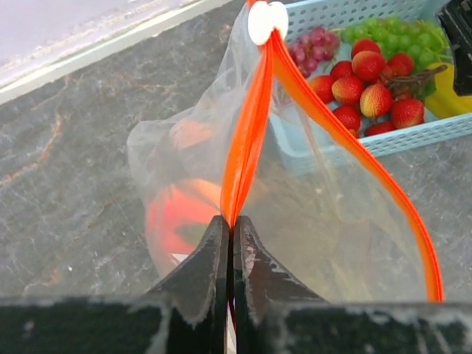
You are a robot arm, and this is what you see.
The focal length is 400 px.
<question>Is the fruit near (376, 100)'s width under 2 cm?</question>
<answer>no</answer>
<question>Estimate depth: the white slider. Use centimetres. A rough figure will do.</question>
<answer>15</answer>
